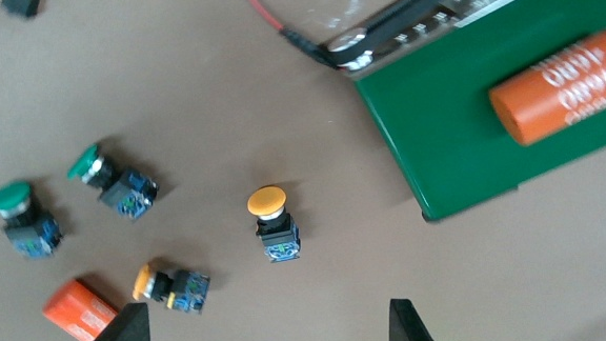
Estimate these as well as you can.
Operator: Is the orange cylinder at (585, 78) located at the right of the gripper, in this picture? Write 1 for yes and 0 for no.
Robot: 1
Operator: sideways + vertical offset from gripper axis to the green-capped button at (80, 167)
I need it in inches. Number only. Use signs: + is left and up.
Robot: (+7.5, +1.3)
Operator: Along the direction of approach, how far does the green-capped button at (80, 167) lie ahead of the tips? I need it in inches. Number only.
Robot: 8.4
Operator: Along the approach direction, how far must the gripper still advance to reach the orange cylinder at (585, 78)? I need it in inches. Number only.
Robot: 4.5
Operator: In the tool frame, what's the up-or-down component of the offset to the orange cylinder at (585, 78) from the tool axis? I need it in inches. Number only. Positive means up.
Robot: +4.1
